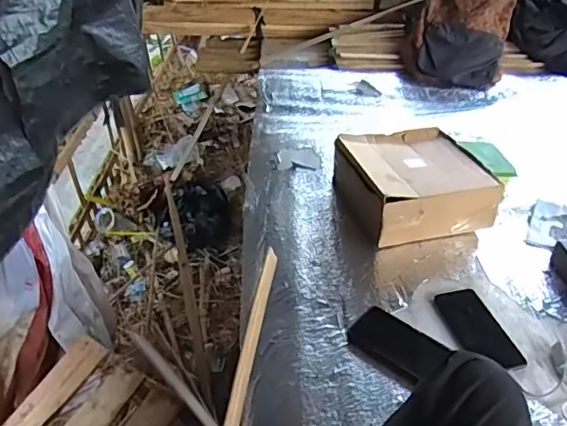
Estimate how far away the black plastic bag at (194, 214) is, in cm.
188.7
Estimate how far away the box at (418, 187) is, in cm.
103.6
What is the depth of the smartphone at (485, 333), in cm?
80.0
